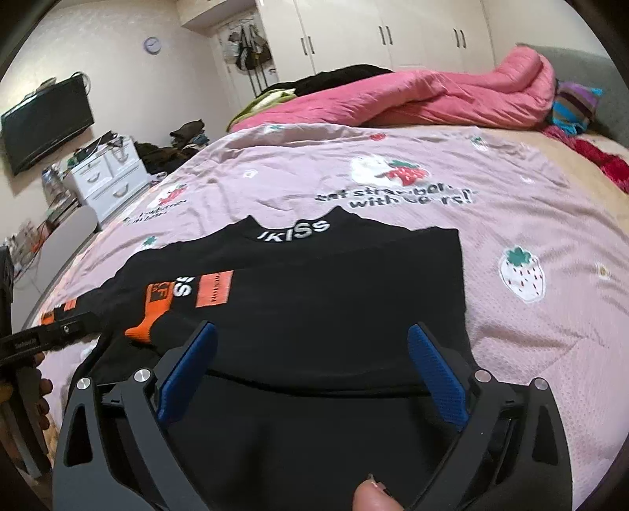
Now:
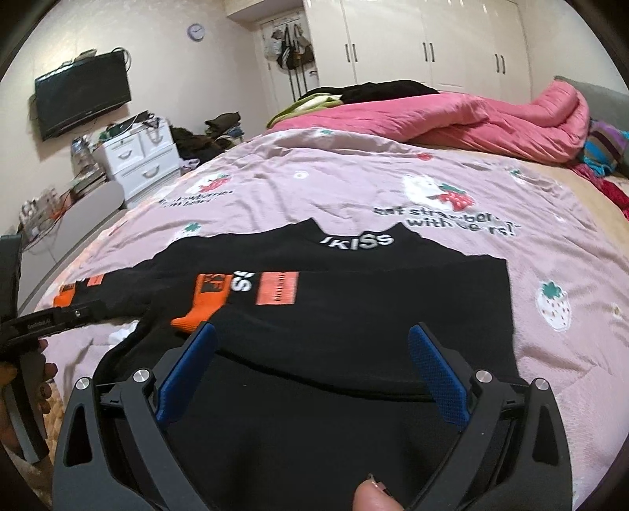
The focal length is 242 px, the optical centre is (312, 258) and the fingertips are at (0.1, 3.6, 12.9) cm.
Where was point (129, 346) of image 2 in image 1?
[93, 360]
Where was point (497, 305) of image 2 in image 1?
[446, 281]
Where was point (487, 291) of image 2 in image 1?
[433, 266]
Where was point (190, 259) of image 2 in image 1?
[143, 272]
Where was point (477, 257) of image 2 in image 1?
[424, 230]
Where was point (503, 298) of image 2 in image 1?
[455, 273]
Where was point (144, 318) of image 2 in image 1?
[104, 332]
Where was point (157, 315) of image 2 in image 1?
[114, 328]
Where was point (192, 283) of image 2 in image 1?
[142, 294]
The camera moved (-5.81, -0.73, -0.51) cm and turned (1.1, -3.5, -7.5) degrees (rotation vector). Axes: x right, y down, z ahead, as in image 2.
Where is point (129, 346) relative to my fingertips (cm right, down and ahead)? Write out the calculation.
In image 1: (93, 360)
Lens distortion: too large to triangulate
Estimated depth: about 19.4 cm
Right of the camera: about -20.1 cm
Down from the camera: about 9.6 cm
From the fingertips = (right, down, depth) - fingertips = (-20.1, 9.6, 19.4) - (0.1, 3.6, 12.9) = (-20.2, 6.0, 6.5) cm
Would closing now pinch that exact spot? no
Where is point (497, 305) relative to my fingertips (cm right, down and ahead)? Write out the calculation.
In image 1: (446, 281)
Lens distortion: too large to triangulate
Estimated depth: about 17.9 cm
Right of the camera: about 17.9 cm
Down from the camera: about 4.5 cm
From the fingertips = (right, down, depth) - fingertips = (17.9, 4.5, 17.9) - (0.1, 3.6, 12.9) = (17.8, 0.9, 5.0) cm
Would closing now pinch that exact spot? no
